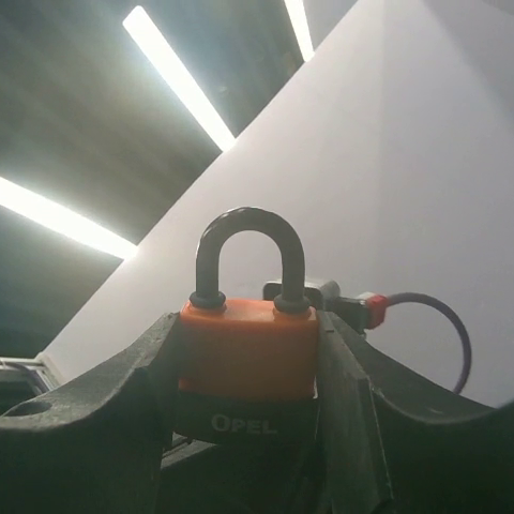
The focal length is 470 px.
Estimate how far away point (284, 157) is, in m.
0.848
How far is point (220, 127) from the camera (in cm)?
267.5
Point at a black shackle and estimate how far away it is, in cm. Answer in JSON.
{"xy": [247, 218], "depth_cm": 14.6}
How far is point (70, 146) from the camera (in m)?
2.460
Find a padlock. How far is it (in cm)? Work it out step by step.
Pixel: (247, 368)
Edge pixels: (244, 439), (251, 208)
Apparent span = sqrt((251 - 244)^2 + (439 - 208)^2) = 231 px
Real span: about 7.0 cm
Depth = focal length * real span / apparent span = 470 * 7.0 / 231 = 14.2 cm
